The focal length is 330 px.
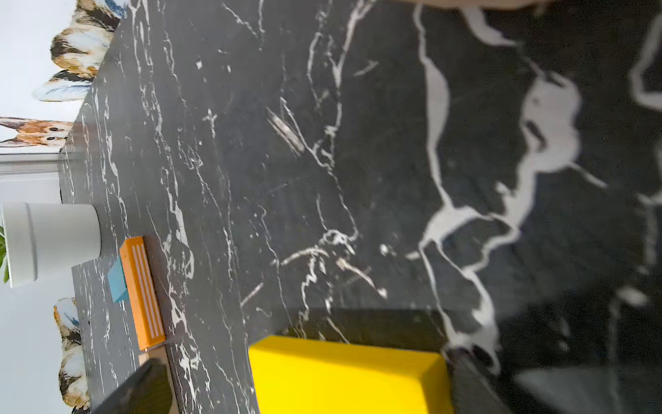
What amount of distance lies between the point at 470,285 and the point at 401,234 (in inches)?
0.93

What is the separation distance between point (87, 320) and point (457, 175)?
2.021 ft

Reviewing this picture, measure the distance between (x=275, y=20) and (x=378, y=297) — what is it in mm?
111

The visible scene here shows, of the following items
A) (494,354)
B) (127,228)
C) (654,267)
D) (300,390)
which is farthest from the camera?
(127,228)

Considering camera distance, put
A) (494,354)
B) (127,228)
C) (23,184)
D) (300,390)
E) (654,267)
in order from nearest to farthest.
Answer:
(654,267) → (494,354) → (300,390) → (127,228) → (23,184)

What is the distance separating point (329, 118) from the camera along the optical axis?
0.121m

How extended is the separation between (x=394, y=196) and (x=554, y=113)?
0.152 ft

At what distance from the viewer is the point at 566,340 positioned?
8.1 cm

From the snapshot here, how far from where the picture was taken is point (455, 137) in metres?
0.092

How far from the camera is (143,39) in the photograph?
0.237 meters

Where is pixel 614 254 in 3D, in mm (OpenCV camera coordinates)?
(59, 9, 73)

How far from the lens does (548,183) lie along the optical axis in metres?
0.079

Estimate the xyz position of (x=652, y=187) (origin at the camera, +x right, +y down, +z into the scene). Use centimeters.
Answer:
(6.2, -0.4, 6.8)

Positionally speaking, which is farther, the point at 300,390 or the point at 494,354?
the point at 300,390

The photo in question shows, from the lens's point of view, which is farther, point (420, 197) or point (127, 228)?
point (127, 228)

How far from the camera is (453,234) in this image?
3.76 inches

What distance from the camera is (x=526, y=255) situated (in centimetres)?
8.4

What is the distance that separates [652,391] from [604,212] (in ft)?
0.112

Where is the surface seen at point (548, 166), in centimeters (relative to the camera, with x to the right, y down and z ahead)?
(5.0, -0.9, 7.8)

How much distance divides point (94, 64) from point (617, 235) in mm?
496

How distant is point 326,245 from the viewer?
5.13 inches

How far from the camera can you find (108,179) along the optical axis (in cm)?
34.3
